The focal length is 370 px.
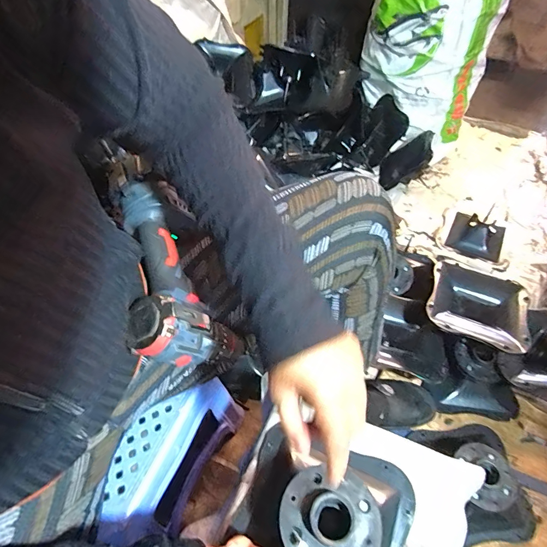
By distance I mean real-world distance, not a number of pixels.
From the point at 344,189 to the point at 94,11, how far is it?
0.32m

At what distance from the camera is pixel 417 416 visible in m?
0.70

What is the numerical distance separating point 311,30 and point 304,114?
0.53m

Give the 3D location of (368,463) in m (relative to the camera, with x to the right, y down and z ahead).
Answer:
(0.116, 0.233, 0.457)

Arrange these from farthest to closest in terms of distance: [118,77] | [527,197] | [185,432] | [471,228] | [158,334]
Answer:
[527,197], [471,228], [185,432], [158,334], [118,77]

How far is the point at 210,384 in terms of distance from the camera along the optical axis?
0.55m

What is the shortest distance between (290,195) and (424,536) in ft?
1.38

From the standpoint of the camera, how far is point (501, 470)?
61.1 cm

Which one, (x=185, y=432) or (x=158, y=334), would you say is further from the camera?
(x=185, y=432)

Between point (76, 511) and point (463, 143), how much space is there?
1439 mm

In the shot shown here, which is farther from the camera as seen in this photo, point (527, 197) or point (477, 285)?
point (527, 197)

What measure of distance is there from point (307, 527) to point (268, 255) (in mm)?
266

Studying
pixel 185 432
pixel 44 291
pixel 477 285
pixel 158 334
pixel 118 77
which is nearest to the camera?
pixel 44 291

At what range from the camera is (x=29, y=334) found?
0.654 ft

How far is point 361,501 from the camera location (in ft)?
1.22

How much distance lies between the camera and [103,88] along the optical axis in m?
0.23

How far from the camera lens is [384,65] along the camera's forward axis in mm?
1109

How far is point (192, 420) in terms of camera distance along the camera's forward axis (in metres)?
0.51

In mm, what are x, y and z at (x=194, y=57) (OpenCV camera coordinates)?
(-65, -178, 308)

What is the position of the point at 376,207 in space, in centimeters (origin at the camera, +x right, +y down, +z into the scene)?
(12.6, -8.1, 45.5)

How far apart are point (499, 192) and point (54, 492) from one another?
4.250ft

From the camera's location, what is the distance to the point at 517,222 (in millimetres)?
1062

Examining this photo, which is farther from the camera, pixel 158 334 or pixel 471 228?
pixel 471 228
